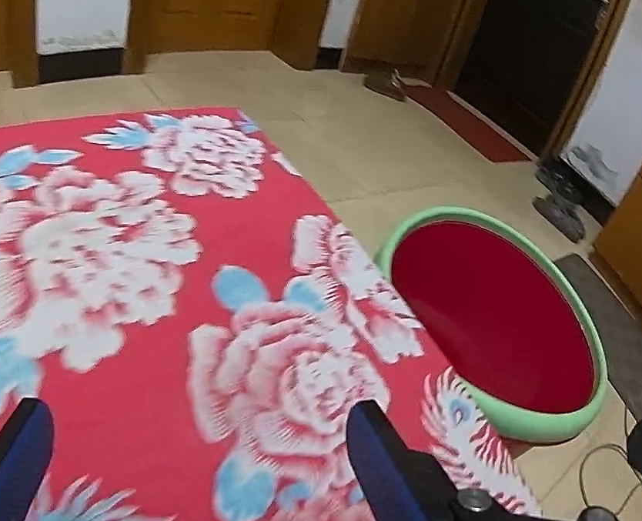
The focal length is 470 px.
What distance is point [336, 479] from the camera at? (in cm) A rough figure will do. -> That's 22 centimetres.
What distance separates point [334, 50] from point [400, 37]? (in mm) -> About 438 millimetres apart.
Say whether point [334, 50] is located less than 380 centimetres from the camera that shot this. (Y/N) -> Y
